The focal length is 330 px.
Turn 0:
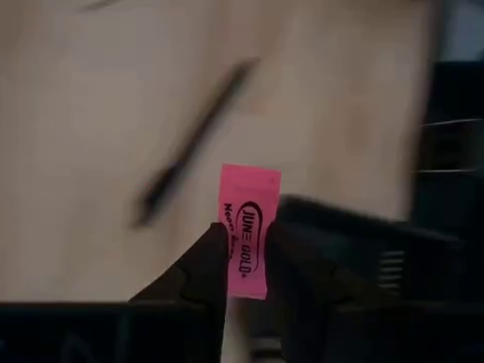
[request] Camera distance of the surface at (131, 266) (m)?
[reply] 0.214 m
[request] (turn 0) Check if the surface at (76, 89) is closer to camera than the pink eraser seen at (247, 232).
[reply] no
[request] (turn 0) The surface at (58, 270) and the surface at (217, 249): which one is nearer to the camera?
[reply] the surface at (217, 249)
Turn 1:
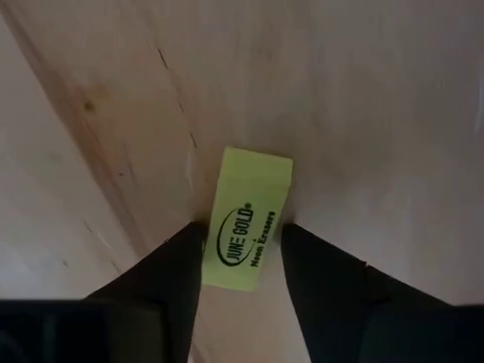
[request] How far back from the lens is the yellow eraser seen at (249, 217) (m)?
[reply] 0.102 m
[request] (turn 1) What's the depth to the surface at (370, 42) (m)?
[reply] 0.085 m
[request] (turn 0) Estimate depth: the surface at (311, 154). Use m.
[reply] 0.273 m
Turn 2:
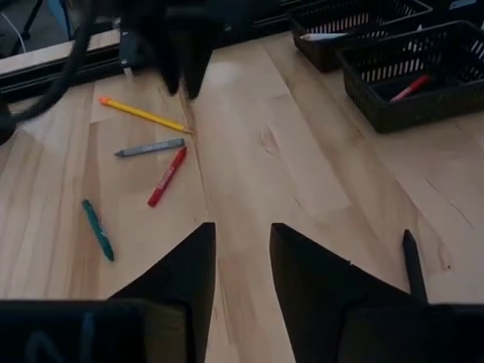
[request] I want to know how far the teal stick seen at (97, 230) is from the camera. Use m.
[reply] 0.318 m
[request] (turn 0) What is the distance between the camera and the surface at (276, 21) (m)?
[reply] 0.262 m
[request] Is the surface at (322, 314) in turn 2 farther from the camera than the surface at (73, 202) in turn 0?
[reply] no
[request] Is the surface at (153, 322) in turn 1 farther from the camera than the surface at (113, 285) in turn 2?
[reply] no
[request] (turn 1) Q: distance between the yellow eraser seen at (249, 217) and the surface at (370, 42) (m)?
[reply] 0.058 m
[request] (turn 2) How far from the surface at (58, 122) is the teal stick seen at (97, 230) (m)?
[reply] 0.234 m
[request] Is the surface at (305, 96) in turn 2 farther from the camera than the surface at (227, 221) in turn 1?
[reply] yes
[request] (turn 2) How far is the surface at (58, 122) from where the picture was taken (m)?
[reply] 0.461 m
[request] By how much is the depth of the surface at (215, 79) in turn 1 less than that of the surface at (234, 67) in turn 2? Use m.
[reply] 0.409 m
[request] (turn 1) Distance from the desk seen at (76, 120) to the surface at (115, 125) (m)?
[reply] 0.011 m
